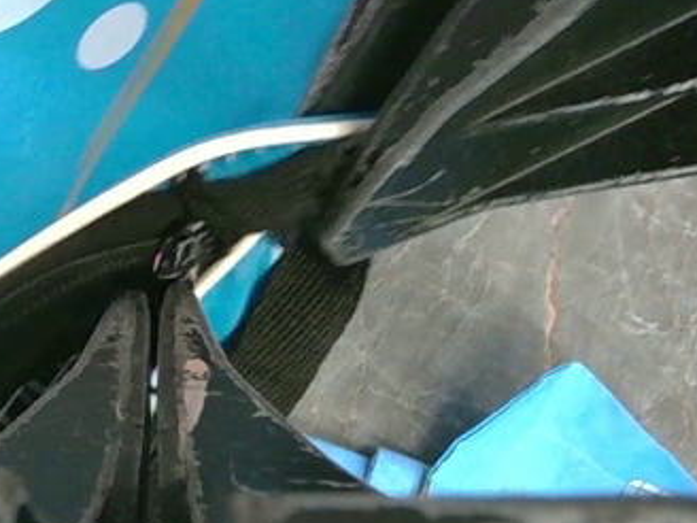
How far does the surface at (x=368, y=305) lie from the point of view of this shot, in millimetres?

about 362 mm

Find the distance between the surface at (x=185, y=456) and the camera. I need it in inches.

about 3.3 in

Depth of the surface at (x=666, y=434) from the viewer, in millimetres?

about 407 mm

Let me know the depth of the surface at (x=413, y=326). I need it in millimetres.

about 369 mm

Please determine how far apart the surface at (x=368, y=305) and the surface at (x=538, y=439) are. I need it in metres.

about 0.077 m

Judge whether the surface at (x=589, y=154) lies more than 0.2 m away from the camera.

no

